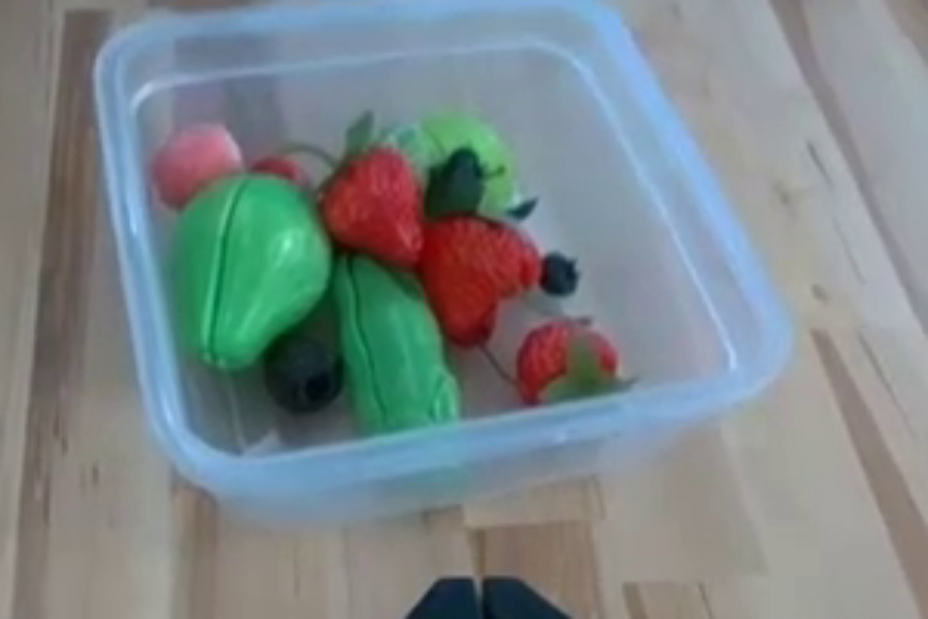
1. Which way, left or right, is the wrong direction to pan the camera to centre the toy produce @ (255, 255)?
right
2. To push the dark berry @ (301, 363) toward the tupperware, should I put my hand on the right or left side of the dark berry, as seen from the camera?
left
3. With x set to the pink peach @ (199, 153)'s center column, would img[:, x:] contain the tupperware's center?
yes
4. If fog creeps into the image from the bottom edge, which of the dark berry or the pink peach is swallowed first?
the dark berry
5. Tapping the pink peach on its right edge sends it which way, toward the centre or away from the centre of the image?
away from the centre
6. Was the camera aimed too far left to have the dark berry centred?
no
